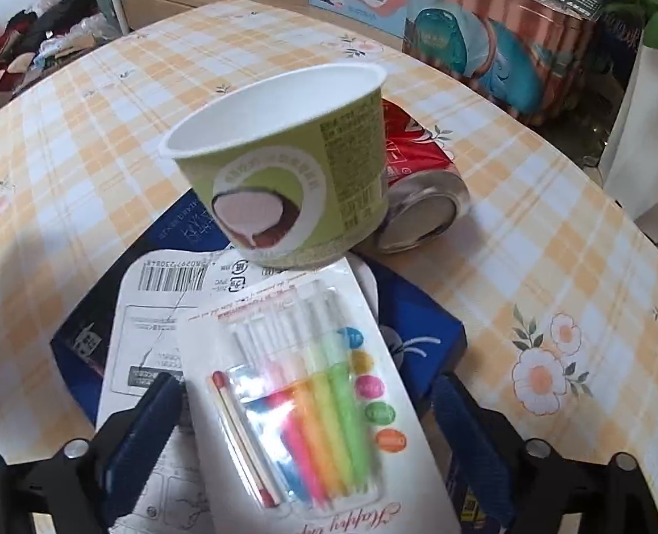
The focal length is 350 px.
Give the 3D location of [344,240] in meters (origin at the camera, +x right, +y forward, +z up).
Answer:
(0.005, 0.119, 0.009)

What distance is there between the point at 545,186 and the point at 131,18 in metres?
1.606

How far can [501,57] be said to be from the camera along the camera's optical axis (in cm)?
27.7

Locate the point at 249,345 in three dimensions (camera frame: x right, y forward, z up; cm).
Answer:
(-2.6, 10.9, -2.5)

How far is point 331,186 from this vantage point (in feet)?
0.336

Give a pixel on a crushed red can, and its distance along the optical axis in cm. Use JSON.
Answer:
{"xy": [415, 188], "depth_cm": 15.1}

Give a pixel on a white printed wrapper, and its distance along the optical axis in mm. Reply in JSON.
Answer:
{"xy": [148, 319], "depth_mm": 124}

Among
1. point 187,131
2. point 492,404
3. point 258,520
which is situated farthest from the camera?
point 492,404

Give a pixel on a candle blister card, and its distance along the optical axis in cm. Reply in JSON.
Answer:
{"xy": [307, 410], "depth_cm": 9.6}

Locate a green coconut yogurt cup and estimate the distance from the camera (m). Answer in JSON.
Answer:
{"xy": [302, 170], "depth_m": 0.095}

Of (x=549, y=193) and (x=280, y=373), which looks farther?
(x=549, y=193)

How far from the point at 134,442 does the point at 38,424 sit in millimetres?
134

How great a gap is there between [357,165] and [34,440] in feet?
0.698

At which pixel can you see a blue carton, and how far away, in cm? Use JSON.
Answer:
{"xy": [426, 340], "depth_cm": 12.6}

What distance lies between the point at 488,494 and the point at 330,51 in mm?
399

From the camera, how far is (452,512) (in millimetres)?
81

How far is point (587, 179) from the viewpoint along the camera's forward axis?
25.8 centimetres

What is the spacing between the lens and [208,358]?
110 millimetres

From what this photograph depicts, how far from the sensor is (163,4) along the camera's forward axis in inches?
28.42

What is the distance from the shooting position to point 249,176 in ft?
0.305

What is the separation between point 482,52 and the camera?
0.291m
